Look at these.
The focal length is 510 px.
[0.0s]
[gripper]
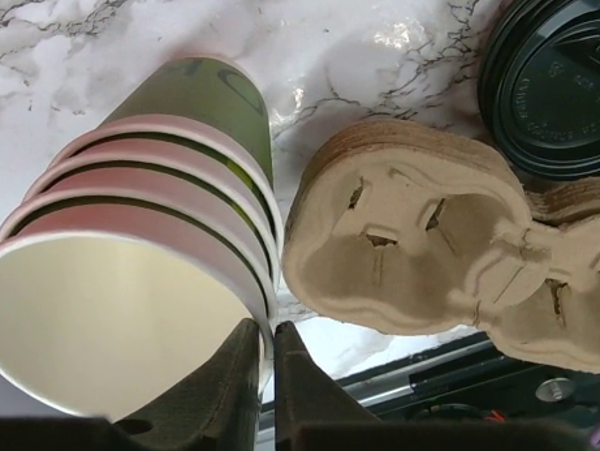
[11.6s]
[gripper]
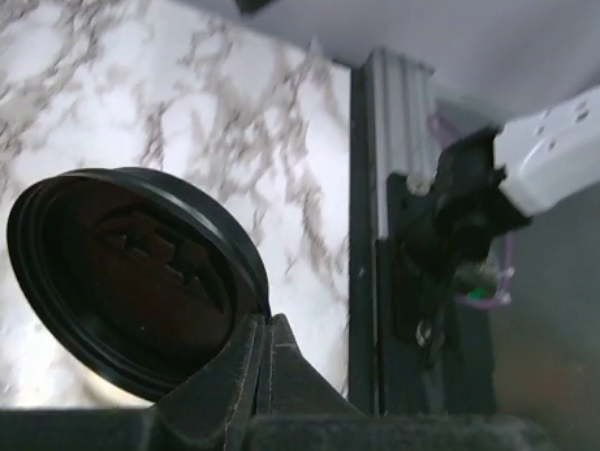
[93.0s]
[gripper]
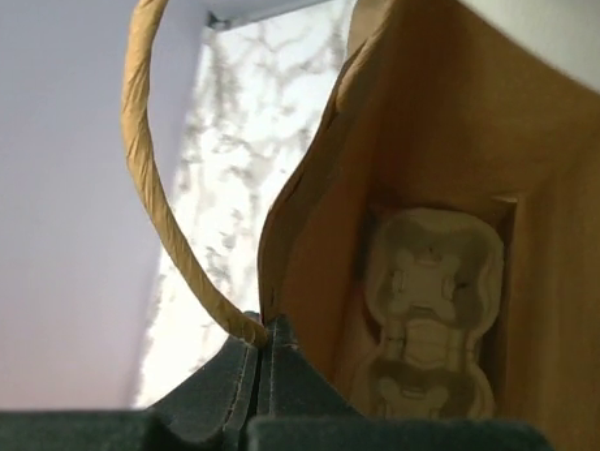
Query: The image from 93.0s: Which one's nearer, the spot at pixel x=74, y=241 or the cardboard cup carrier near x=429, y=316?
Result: cardboard cup carrier near x=429, y=316
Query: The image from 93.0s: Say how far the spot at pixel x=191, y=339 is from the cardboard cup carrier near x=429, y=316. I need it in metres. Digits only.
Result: 0.366
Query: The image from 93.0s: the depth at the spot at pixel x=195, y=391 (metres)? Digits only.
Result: 0.087
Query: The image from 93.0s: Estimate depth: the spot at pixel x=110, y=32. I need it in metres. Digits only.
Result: 0.608
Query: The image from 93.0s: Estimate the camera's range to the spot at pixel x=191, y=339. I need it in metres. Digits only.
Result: 0.589
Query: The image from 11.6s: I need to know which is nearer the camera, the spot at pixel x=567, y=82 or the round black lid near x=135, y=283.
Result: round black lid near x=135, y=283
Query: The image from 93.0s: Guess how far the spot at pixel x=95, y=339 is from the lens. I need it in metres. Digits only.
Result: 0.570
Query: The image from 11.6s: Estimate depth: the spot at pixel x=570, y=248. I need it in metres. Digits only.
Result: 0.644
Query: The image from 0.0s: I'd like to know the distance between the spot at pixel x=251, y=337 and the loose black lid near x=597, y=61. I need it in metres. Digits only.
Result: 0.201
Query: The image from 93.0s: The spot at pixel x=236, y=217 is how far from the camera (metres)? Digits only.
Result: 0.613
